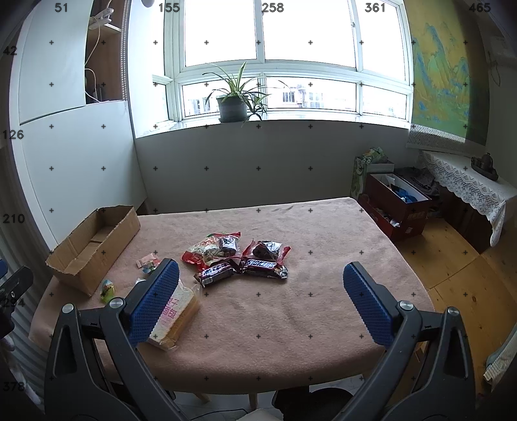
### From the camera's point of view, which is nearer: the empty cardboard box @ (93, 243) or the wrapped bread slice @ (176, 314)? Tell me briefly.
The wrapped bread slice, it seems.

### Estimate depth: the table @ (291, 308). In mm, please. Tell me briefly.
Roughly 266 mm from the viewpoint.

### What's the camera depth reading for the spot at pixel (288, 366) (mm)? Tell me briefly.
The spot at pixel (288, 366) sits about 185 mm away.

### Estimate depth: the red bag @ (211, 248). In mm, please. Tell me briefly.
380 mm, roughly.

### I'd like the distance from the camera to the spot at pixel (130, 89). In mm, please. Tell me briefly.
It's roughly 691 mm from the lens.

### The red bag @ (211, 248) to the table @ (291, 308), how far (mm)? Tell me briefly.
They're about 193 mm apart.

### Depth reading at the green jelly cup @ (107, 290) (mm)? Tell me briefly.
Maybe 261 mm.

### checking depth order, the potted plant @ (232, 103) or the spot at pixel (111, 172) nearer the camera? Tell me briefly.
Should be the spot at pixel (111, 172).

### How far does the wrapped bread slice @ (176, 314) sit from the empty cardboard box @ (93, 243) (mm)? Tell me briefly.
It's about 390 mm.

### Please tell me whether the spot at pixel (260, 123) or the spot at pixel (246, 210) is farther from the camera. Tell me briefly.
The spot at pixel (260, 123) sits farther back.

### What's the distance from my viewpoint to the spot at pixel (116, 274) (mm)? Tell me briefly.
Maybe 317 mm.

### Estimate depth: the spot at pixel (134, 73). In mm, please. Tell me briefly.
I'd say 698 mm.

